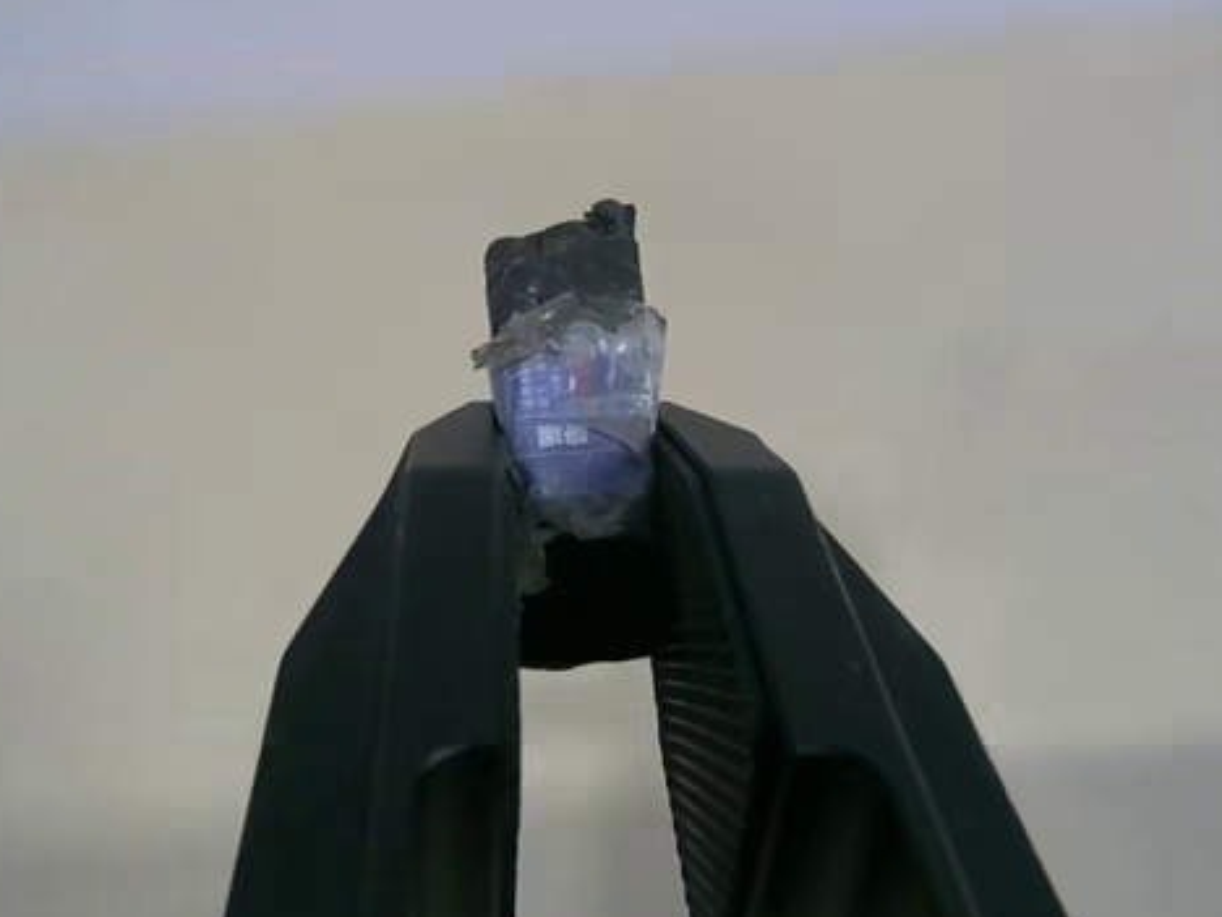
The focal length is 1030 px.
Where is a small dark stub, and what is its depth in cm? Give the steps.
Pixel: (567, 280)
Edge pixels: (487, 279), (638, 247)
Apparent span = sqrt((638 - 487)^2 + (279 - 247)^2) = 154 px
True span ≈ 1.4 cm
Distance from the camera = focal length * true span / apparent span = 1030 * 1.4 / 154 = 9.4 cm
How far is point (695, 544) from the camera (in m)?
0.074
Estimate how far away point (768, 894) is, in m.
0.065
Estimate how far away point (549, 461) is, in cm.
8.7
